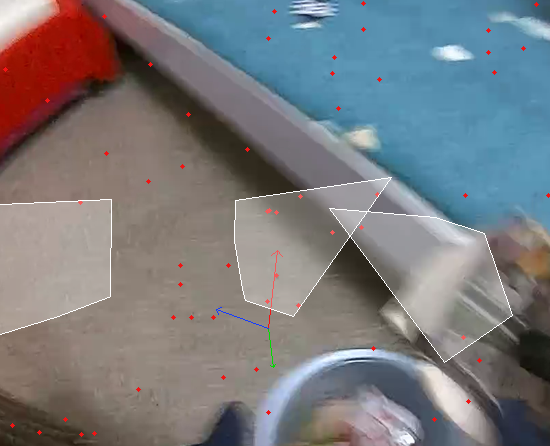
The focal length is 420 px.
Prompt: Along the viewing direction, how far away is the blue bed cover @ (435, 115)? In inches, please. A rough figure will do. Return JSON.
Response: {"value_in": 18}

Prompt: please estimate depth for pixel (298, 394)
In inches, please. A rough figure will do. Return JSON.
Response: {"value_in": 20}

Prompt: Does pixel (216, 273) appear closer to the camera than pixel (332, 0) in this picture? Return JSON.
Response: {"value": false}

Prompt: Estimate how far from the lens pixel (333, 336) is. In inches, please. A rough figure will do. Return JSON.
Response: {"value_in": 30}

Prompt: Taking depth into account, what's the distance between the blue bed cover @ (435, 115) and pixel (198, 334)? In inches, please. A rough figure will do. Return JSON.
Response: {"value_in": 23}

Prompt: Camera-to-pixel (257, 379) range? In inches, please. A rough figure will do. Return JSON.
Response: {"value_in": 29}

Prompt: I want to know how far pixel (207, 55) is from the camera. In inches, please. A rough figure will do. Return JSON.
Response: {"value_in": 26}

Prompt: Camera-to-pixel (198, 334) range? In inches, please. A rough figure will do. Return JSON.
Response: {"value_in": 32}

